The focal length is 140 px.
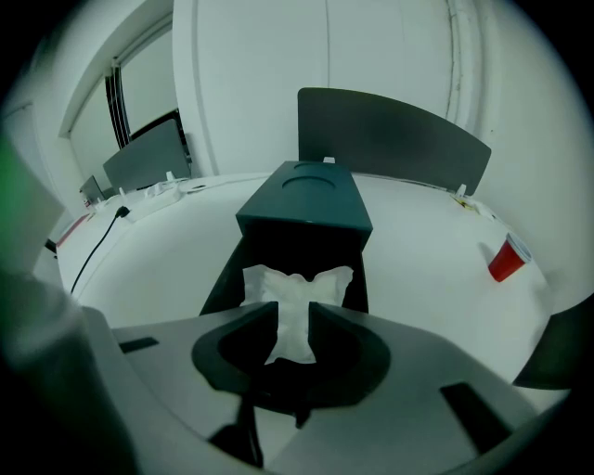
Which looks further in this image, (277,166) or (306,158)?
(277,166)

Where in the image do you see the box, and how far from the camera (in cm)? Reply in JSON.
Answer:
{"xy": [308, 207], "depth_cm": 16.8}

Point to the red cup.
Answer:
[506,259]

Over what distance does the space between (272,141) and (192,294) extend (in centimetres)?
53.6

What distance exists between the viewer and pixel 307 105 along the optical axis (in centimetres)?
30.2

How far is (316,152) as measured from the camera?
39.6 cm

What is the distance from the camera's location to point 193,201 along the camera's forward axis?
13.51 inches

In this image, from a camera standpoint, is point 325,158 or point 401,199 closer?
point 401,199

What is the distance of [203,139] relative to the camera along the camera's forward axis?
437 mm

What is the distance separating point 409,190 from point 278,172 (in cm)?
42.0

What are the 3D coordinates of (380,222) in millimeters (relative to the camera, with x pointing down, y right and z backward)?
(-26, 166, -254)

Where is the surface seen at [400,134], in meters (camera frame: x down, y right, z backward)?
(-0.308, 0.319, -0.317)

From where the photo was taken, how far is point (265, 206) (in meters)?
0.170

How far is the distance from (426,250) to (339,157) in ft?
1.156

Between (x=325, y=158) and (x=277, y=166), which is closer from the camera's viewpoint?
(x=325, y=158)

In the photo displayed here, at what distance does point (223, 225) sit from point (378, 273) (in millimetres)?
283

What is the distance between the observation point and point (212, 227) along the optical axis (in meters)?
0.258

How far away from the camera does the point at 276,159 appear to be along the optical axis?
514 millimetres

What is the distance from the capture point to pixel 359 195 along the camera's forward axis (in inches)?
7.57
